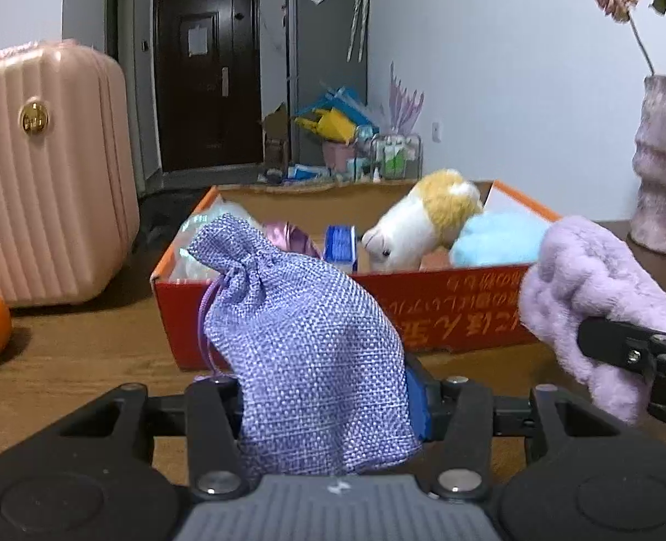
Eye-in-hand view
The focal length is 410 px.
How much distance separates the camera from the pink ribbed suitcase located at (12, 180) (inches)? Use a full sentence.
From the lens, the pink ribbed suitcase located at (12, 180) is about 10.3 inches away.
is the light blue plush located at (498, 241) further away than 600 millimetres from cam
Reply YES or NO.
NO
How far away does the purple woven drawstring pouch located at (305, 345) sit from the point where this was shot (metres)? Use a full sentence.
The camera sees the purple woven drawstring pouch located at (305, 345) at a depth of 0.123 metres.
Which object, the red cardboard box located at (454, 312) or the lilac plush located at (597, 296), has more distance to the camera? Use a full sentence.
Of the red cardboard box located at (454, 312) and the lilac plush located at (597, 296), the camera is farther from the red cardboard box.
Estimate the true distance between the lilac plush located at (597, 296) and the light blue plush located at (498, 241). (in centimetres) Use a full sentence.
The distance of the lilac plush located at (597, 296) from the light blue plush located at (498, 241) is about 14.4 centimetres.
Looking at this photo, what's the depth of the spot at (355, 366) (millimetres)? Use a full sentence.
The spot at (355, 366) lies at roughly 129 millimetres from the camera.
